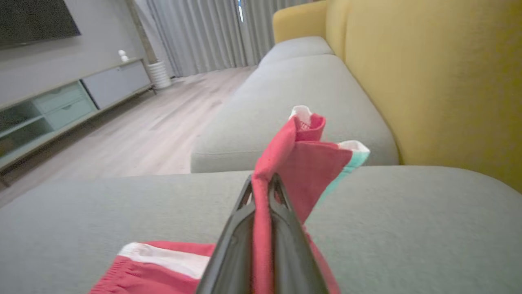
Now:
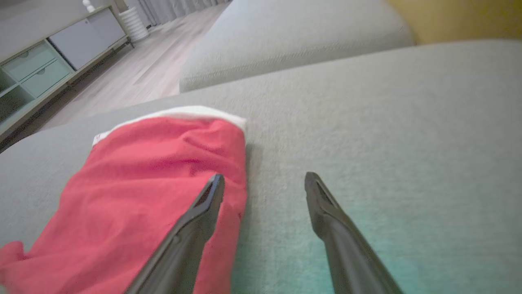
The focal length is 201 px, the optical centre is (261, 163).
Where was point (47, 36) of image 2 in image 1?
[81, 78]
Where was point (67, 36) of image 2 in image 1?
[98, 80]
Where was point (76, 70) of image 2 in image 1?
[99, 109]
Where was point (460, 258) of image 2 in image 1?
out of view
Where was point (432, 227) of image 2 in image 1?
out of view
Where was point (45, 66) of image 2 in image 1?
[72, 103]
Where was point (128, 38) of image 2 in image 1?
[152, 86]
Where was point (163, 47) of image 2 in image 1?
[182, 98]
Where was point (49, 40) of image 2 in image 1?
[82, 81]
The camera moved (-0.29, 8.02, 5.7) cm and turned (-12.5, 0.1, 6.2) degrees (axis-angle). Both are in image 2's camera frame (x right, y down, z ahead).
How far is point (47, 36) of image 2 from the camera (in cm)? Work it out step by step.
Match in image 1: (81, 78)
Lens distortion: too large to triangulate
Depth ≈ 158.4 cm
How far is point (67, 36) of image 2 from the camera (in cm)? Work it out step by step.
Match in image 1: (98, 80)
Lens distortion: too large to triangulate
Depth ≈ 173.8 cm
